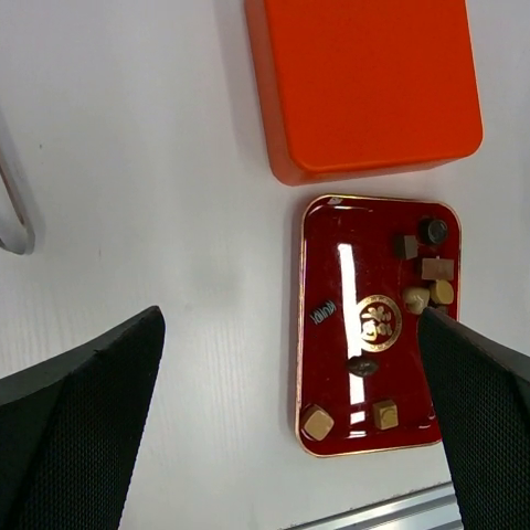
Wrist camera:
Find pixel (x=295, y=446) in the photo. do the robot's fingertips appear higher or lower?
higher
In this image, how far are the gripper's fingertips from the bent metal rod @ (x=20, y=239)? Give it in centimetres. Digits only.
28.7
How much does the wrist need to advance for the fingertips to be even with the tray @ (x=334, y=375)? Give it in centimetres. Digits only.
10.2
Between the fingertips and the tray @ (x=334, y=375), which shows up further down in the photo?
the tray @ (x=334, y=375)
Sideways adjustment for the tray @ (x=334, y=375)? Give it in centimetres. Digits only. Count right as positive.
+3.6
